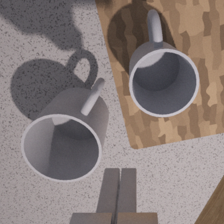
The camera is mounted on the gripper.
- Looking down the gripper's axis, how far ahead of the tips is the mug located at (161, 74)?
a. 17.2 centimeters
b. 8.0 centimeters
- a. 17.2 centimeters
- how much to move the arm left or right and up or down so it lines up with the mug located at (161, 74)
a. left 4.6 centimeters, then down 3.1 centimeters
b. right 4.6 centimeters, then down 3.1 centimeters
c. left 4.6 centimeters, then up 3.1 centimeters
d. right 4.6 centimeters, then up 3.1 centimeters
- d. right 4.6 centimeters, then up 3.1 centimeters
